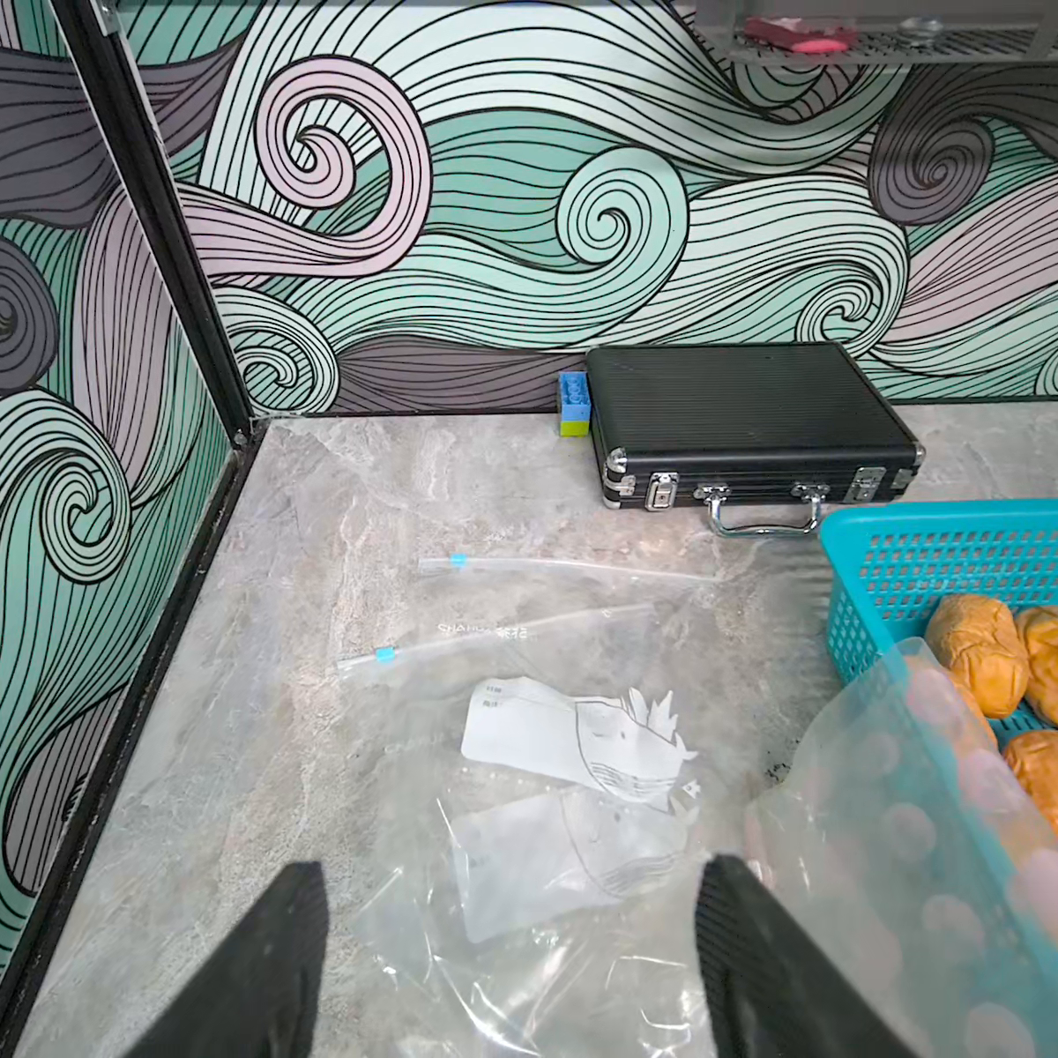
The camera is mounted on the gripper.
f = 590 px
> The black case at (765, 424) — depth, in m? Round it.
Along the camera's viewing axis, the black case at (765, 424) is 0.59 meters out.
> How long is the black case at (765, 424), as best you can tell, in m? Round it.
At full length, the black case at (765, 424) measures close to 0.30 meters.
